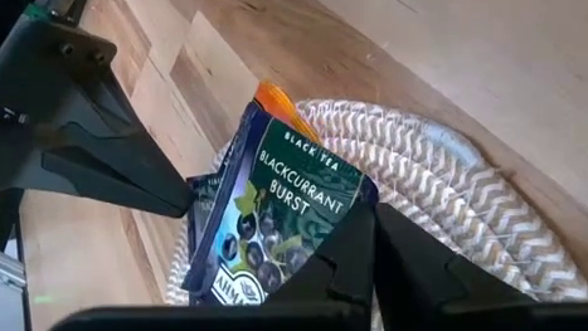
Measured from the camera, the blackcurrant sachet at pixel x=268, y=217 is 13.4 cm away.
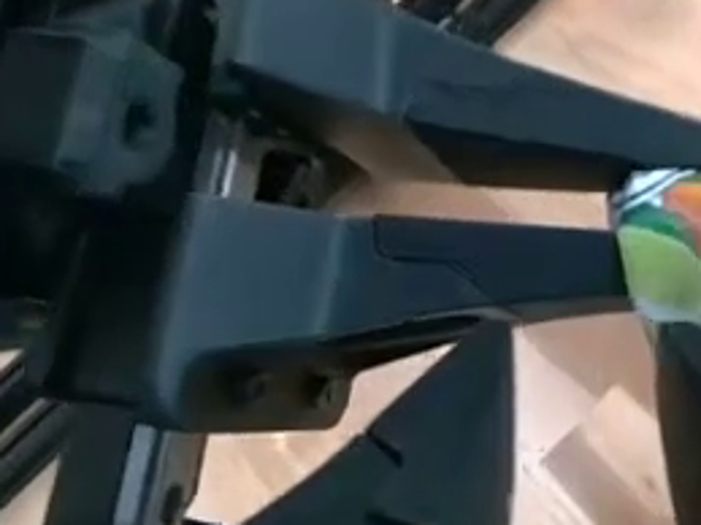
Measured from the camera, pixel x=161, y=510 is 14.1 cm away.
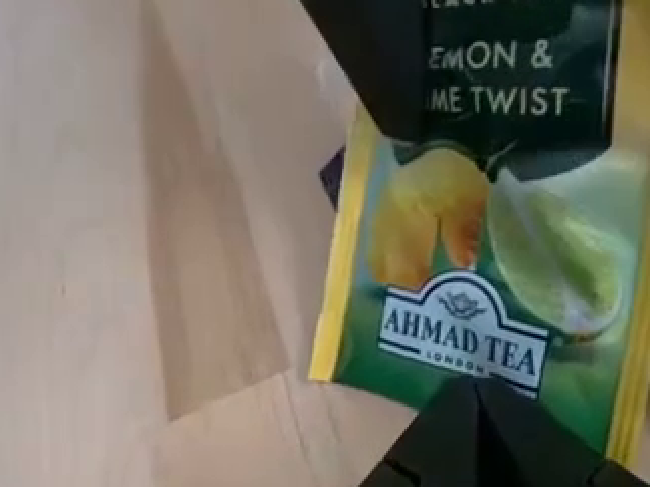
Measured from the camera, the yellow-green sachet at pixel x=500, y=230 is 10.4 cm away.
